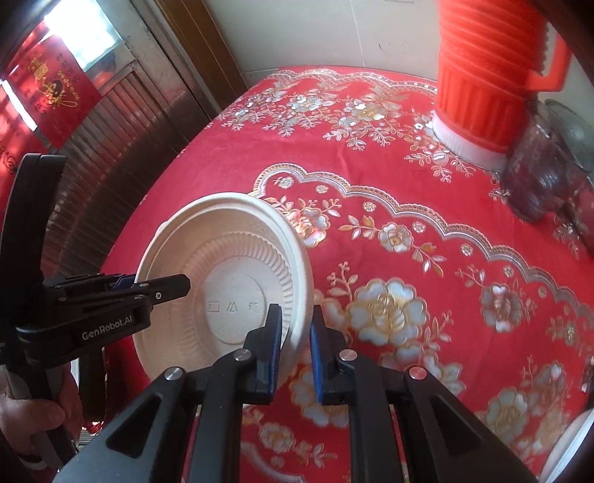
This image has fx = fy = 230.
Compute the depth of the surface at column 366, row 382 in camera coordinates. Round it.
6 centimetres from the camera.
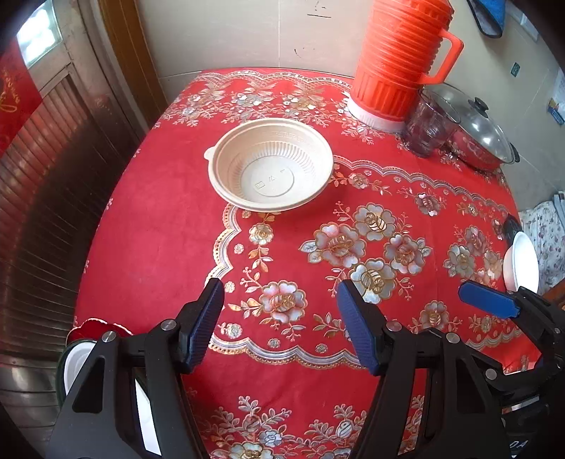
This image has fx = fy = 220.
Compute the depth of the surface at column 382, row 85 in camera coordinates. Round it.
26 centimetres from the camera.
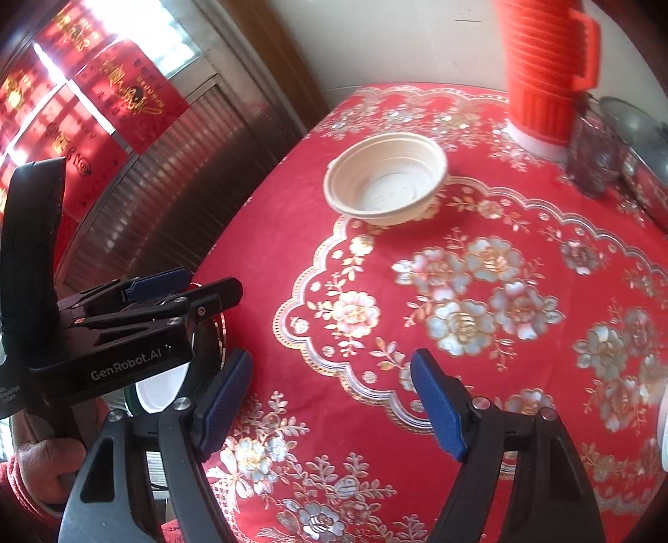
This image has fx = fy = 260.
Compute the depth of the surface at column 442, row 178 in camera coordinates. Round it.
22 centimetres from the camera.
